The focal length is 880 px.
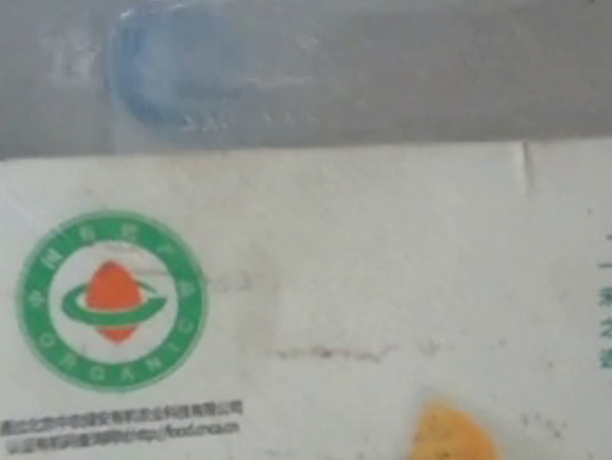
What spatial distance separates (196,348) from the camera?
3.32 inches

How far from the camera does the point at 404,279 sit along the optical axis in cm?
8.3

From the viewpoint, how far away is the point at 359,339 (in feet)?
0.27

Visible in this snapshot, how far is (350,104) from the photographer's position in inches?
13.22

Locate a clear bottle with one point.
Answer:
(436, 405)

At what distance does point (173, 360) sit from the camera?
8.4 centimetres

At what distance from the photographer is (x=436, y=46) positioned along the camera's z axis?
33.4cm

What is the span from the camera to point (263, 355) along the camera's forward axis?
84 millimetres

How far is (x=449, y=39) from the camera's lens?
1.096 feet
